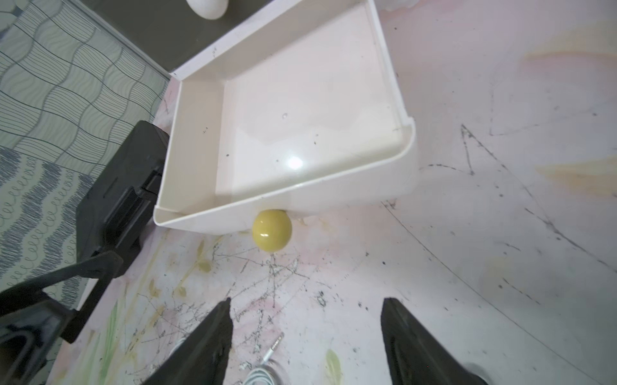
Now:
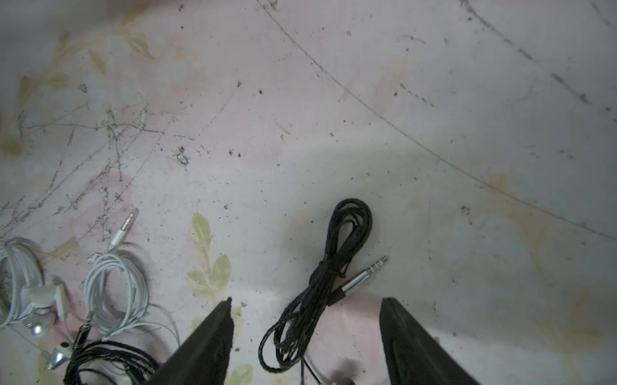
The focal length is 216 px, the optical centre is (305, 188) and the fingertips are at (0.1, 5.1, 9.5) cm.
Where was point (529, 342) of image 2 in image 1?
out of view
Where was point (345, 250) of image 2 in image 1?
out of view
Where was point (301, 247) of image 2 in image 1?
out of view
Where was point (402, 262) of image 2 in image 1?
out of view
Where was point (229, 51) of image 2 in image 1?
[360, 230]
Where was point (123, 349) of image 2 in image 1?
out of view
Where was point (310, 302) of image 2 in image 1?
out of view
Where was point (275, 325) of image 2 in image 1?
out of view
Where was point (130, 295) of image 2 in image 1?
out of view
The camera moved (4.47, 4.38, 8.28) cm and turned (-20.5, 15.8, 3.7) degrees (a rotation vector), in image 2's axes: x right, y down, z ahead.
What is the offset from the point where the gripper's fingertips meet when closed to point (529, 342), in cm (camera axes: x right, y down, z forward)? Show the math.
Same point in image 1: out of view, so can't triangulate
Depth by eye: about 10.8 cm
Right of the camera: about 11.2 cm
Down from the camera: about 7.2 cm
From the fingertips = (right, down, depth) - fingertips = (11.2, 7.2, 10.8) - (0.1, 5.1, 9.5) = (11.1, 2.1, 1.3) cm
Would closing now pinch that exact spot? no
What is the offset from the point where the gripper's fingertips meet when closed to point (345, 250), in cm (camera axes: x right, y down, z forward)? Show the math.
Same point in image 1: out of view, so can't triangulate
Depth by eye: about 11.8 cm
Right of the camera: about 2.2 cm
Down from the camera: about 3.2 cm
From the fingertips = (right, down, depth) - fingertips = (2.2, 3.2, 11.8) - (0.1, 5.1, 9.5) = (2.1, -1.9, 2.3) cm
Would closing now pinch that exact spot? no
